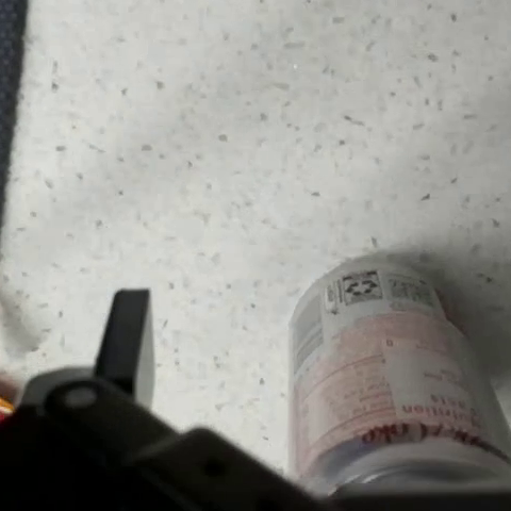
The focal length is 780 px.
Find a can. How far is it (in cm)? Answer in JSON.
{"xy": [395, 410], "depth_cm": 17.1}
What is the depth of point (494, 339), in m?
0.256
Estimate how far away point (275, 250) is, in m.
0.251
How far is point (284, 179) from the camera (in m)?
0.242
